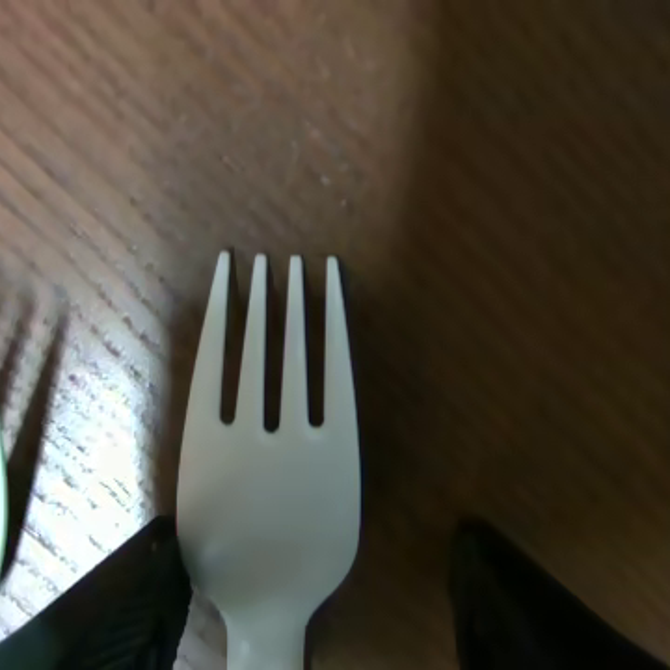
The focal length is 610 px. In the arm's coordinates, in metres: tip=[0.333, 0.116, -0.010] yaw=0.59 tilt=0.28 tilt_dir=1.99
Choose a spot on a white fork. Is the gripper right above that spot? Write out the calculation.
White fork: pixel (268, 507)
Where the gripper would land: (308, 549)
Error right in the picture: about -0.006 m
Error up in the picture: about 0.009 m
Picture right, in the arm's axes = (cos(yaw), sin(yaw)) = (cos(0.59), sin(0.59)) = (0.831, 0.556)
Picture up, in the arm's axes = (-sin(yaw), cos(yaw)) = (-0.556, 0.831)
Move = error right * picture right + error up * picture up = -0.006 * (0.831, 0.556) + 0.009 * (-0.556, 0.831) = (-0.010, 0.004) m
Goal = tip + move = (0.333, 0.116) + (-0.010, 0.004) = (0.323, 0.120) m
Distance to move = sqrt((-0.010)^2 + 0.004^2) = 0.011 m
Lined up (within 0.02 m)? 0.011 < 0.02, so yes
